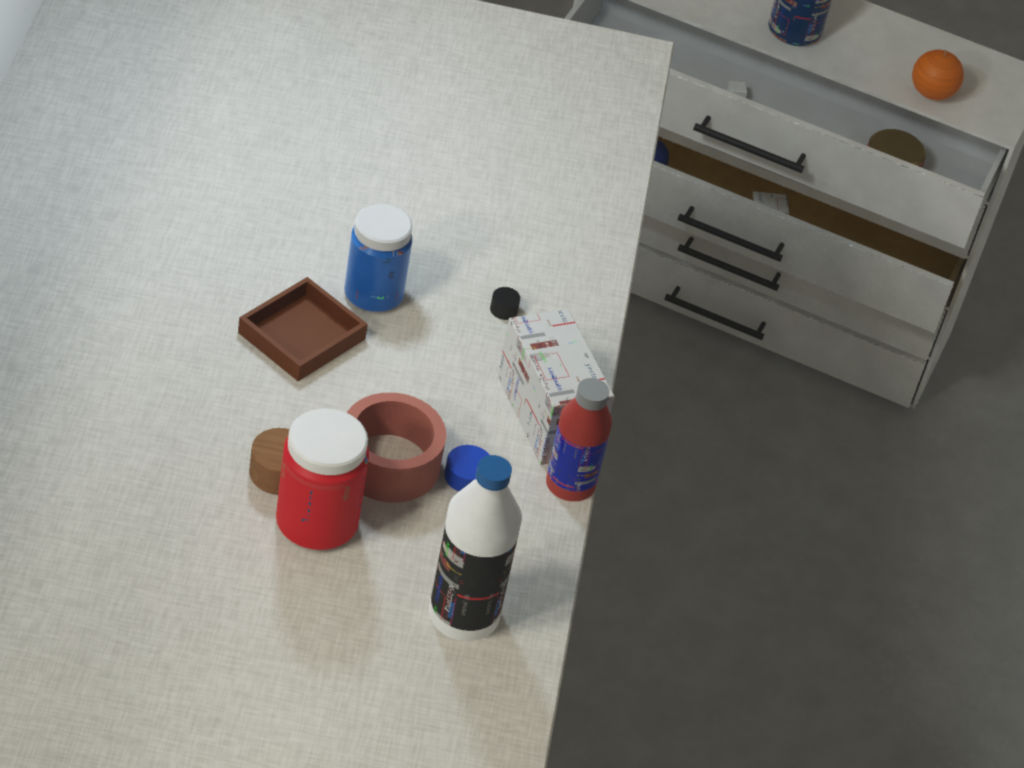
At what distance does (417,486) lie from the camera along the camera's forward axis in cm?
232.6

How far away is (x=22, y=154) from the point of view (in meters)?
2.595

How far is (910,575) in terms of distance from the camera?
11.831 ft

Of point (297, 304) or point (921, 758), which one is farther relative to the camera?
point (921, 758)

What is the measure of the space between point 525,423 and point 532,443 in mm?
23

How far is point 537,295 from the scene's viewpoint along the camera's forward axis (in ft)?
8.399

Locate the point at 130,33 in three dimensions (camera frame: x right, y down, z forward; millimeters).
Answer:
(-429, -394, 2761)

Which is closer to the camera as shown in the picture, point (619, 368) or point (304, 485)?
point (304, 485)

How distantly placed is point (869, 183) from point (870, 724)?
0.757 m

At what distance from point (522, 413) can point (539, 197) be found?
34.3cm

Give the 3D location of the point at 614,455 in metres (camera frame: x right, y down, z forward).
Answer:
(0.154, 0.107, 3.687)

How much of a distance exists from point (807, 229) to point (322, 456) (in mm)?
1580

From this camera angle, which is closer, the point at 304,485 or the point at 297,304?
the point at 304,485

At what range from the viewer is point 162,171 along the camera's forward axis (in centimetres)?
260.9

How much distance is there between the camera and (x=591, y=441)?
2306 mm

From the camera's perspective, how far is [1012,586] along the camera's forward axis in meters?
3.620

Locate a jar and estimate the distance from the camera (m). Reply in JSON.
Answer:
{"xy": [322, 479], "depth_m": 2.203}

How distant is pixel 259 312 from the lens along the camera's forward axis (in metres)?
2.457
